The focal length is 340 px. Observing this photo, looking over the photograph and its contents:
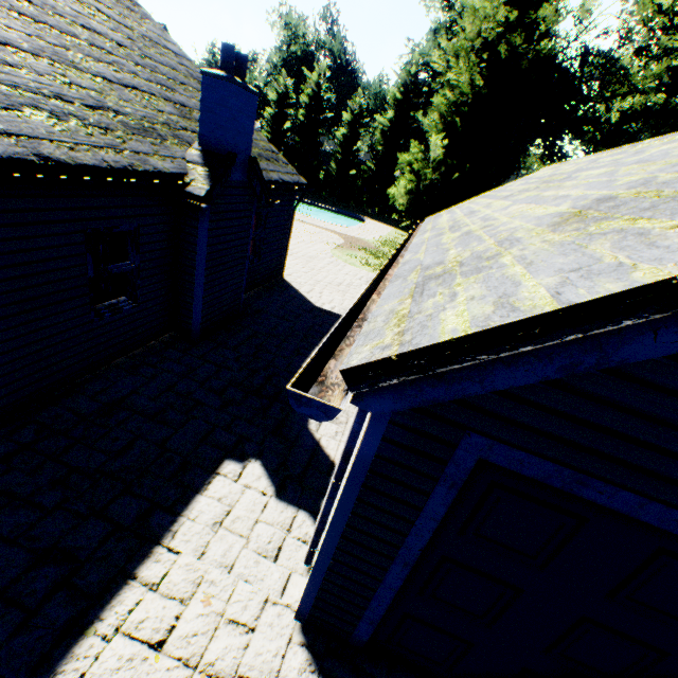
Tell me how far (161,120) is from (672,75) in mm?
53562

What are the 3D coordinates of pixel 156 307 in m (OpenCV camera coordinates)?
(-3.82, -0.65, 7.09)

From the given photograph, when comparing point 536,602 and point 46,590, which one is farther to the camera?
point 46,590

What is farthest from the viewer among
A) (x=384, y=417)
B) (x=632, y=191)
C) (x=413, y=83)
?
(x=413, y=83)

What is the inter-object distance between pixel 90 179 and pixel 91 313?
7.31ft

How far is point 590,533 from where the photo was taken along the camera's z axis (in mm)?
2350

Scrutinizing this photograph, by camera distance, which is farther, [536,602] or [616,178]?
[616,178]

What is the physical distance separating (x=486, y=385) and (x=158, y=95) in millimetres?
8373

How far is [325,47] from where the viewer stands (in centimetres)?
5434

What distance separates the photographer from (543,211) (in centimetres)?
336

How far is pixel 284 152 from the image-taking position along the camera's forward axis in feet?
142

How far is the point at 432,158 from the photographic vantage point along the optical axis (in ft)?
97.8

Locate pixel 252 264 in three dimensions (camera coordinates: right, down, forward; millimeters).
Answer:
(-2706, -2341, 10625)

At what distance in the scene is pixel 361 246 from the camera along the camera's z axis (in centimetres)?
2258

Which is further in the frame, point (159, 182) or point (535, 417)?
point (159, 182)

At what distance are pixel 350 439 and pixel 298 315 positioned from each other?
24.9 feet

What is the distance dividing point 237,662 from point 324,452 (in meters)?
2.91

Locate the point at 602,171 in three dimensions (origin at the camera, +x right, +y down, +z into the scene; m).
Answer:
(3.39, -2.16, 4.37)

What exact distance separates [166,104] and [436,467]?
8.28 metres

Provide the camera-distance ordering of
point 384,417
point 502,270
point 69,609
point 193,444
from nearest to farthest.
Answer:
1. point 502,270
2. point 384,417
3. point 69,609
4. point 193,444

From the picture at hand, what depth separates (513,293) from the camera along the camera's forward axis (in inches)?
62.6

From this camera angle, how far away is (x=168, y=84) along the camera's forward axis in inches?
287

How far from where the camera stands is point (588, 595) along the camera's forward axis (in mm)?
2561
